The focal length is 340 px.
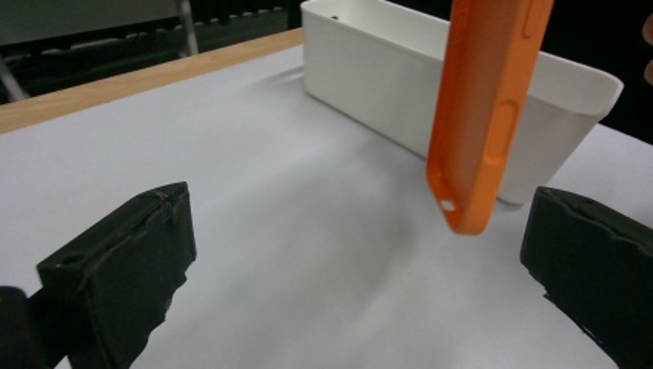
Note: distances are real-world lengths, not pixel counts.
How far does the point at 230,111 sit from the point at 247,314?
0.226 m

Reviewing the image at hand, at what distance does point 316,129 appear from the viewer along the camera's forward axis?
13.41 inches

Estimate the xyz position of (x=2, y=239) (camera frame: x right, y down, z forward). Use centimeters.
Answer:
(-21.5, 3.6, 22.1)

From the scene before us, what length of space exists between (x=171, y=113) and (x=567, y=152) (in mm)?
352

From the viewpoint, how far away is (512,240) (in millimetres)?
257

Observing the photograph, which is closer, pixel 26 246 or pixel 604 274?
pixel 604 274

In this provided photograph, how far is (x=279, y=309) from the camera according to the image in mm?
201

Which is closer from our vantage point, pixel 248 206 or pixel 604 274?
pixel 604 274

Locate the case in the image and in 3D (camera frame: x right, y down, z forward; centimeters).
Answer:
[370, 69], at (4.0, -10.6, 30.7)

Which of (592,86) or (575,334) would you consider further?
(592,86)

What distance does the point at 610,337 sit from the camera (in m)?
0.068

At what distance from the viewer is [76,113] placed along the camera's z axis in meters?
0.332

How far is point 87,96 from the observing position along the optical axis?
389 millimetres

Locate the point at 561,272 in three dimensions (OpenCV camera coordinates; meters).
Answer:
(0.055, 0.021, 0.078)

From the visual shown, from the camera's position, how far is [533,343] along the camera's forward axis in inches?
7.88

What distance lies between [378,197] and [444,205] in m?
0.099

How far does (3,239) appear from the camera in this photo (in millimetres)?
221

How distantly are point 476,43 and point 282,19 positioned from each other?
2560 mm
